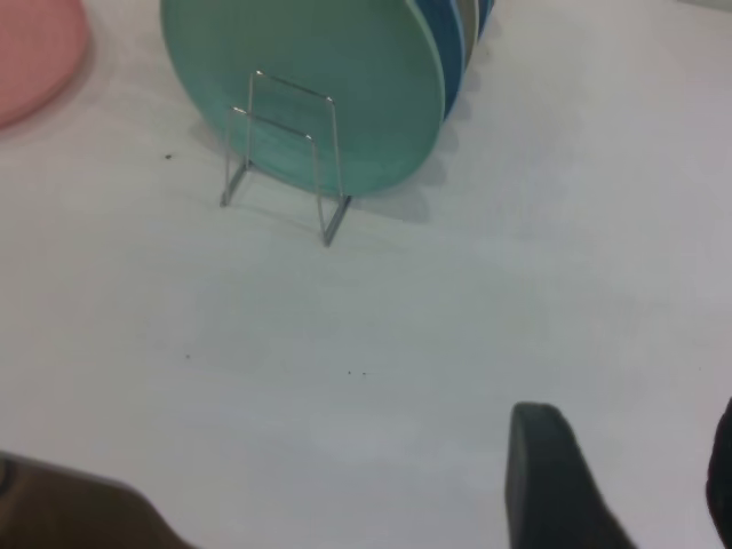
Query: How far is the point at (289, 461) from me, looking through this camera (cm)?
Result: Approximately 42.7 centimetres.
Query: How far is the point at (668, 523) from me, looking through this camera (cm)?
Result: Approximately 42.5 centimetres.
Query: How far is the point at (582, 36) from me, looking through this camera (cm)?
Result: Approximately 65.3 centimetres.
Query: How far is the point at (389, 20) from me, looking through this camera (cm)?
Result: Approximately 40.5 centimetres.
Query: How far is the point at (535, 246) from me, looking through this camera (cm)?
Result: Approximately 52.5 centimetres.
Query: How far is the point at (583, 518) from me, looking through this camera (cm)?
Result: Approximately 8.8 centimetres.
